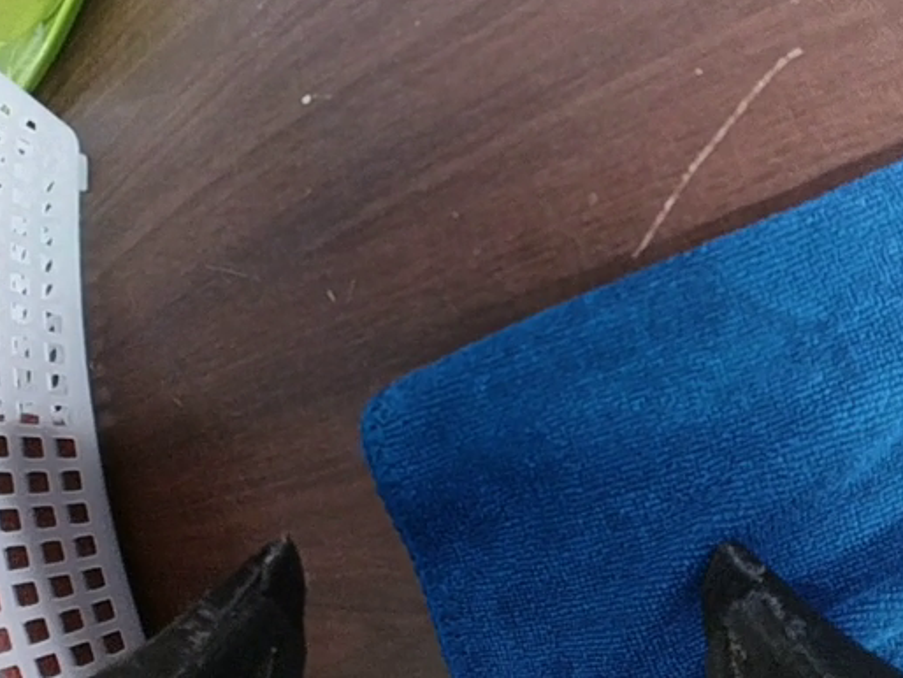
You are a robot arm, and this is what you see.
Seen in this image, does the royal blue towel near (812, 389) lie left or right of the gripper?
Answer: right
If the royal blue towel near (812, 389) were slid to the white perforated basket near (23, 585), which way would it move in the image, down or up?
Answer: down
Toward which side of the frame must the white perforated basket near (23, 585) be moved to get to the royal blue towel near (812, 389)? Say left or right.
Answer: right
